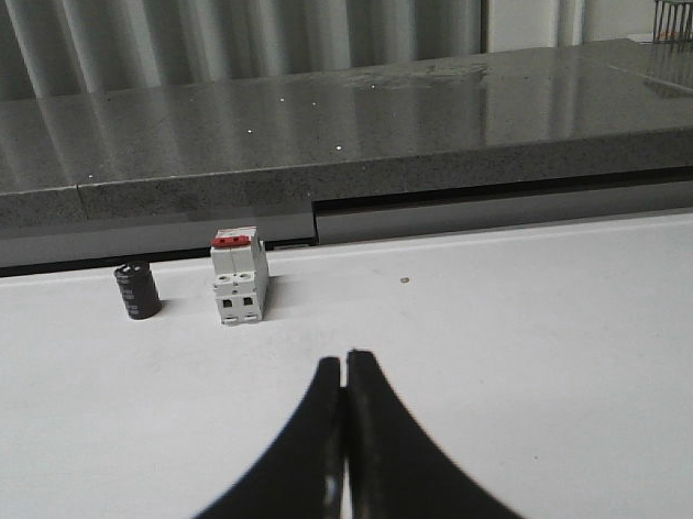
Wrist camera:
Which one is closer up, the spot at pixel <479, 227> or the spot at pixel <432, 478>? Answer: the spot at pixel <432, 478>
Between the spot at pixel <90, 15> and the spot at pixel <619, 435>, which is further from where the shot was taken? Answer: the spot at pixel <90, 15>
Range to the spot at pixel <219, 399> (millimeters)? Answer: 394 millimeters
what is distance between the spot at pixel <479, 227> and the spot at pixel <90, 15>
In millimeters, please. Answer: 815 millimeters
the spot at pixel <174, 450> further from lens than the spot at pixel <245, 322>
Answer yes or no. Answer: no
